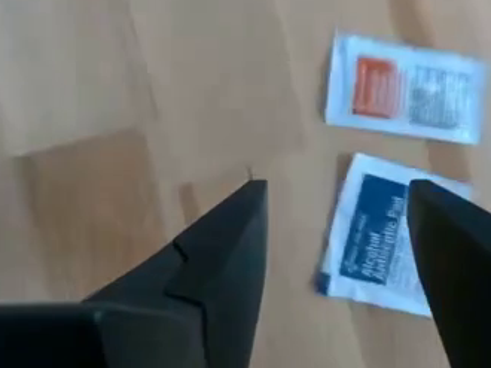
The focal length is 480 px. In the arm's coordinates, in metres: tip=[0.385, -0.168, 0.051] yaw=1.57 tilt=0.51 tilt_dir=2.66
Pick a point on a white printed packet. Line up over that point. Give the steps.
White printed packet: at (368, 270)
Going straight down, the gripper lands at: (287, 184)
Error right in the image ≈ 0.030 m
Error up in the image ≈ -0.031 m
Image right, in the arm's axes = (cos(yaw), sin(yaw)) = (cos(1.57), sin(1.57)) = (0.001, 1.000)
Image up, in the arm's axes = (-sin(yaw), cos(yaw)) = (-1.000, 0.001)
Move = error right · image right + error up · image up = 0.030 · (0.001, 1.000) + (-0.031) · (-1.000, 0.001) = (0.031, 0.030) m
New position = tip + move = (0.385, -0.168) + (0.031, 0.030) = (0.416, -0.138) m
Length of the move = √(0.031² + 0.030²) = 0.043 m
Lined up before moving (within 0.02 m)? 0.043 ≥ 0.02, so no
